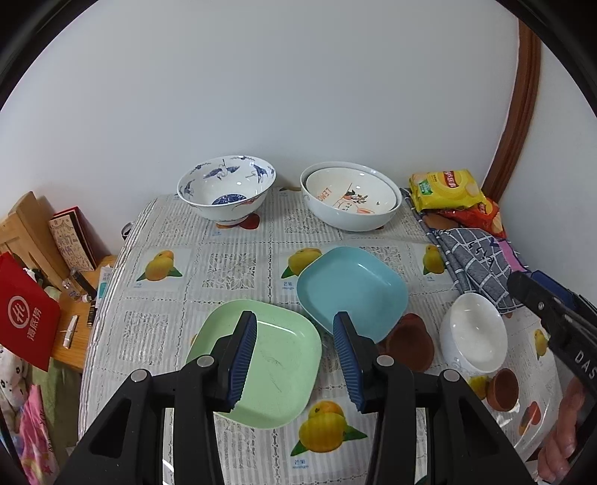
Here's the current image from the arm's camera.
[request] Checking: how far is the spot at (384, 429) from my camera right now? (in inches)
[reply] 2 in
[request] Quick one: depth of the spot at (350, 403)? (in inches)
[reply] 9 in
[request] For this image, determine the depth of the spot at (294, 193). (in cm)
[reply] 49 cm
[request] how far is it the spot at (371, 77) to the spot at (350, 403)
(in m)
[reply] 0.55 m
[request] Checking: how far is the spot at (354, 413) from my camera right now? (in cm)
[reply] 21 cm
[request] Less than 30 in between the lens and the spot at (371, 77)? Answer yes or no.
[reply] Yes
